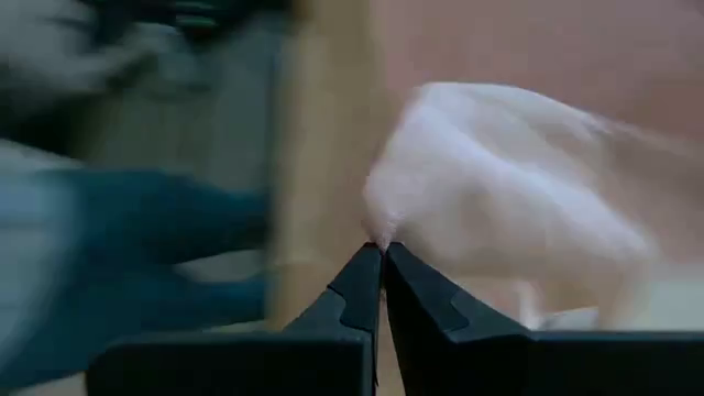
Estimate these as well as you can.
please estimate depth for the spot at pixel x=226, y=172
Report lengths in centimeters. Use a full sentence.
Looking through the camera, the spot at pixel x=226, y=172 is about 183 centimeters away.
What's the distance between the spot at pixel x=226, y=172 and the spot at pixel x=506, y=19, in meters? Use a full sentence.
In the real scene, the spot at pixel x=226, y=172 and the spot at pixel x=506, y=19 are separated by 1.65 meters, point to point.
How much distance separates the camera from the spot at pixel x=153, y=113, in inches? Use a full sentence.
The camera is separated from the spot at pixel x=153, y=113 by 89 inches.
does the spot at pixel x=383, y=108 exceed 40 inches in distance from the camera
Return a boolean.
false
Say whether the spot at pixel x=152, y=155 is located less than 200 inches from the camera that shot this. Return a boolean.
true
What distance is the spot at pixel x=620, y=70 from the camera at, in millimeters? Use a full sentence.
The depth of the spot at pixel x=620, y=70 is 329 millimeters.
